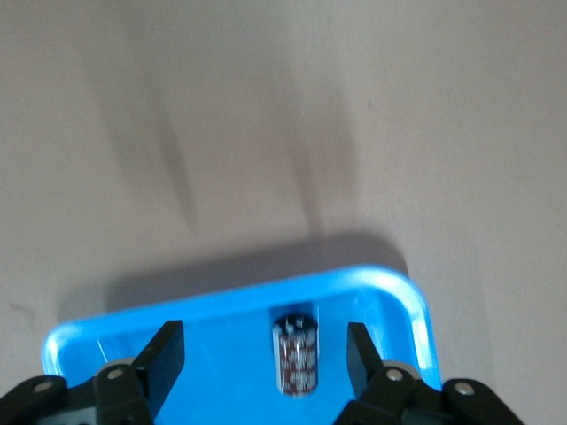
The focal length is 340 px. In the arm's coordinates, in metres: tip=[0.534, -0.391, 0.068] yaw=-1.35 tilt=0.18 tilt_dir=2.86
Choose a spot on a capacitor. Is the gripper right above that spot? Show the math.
Capacitor: at (297, 351)
Going straight down, the gripper lands at: (275, 303)
Error right in the image ~ 0.013 m
Error up in the image ~ -0.035 m
Image right, in the arm's axes = (cos(yaw), sin(yaw)) = (cos(-1.35), sin(-1.35)) = (0.219, -0.976)
Image up, in the arm's axes = (-sin(yaw), cos(yaw)) = (0.976, 0.219)
Move = error right * image right + error up * image up = 0.013 * (0.219, -0.976) + (-0.035) * (0.976, 0.219) = (-0.031, -0.020) m
Goal = tip + move = (0.534, -0.391) + (-0.031, -0.020) = (0.503, -0.411) m
Distance to move = sqrt((-0.031)**2 + (-0.020)**2) = 0.037 m
Lined up (within 0.02 m)? 0.037 >= 0.02, so no
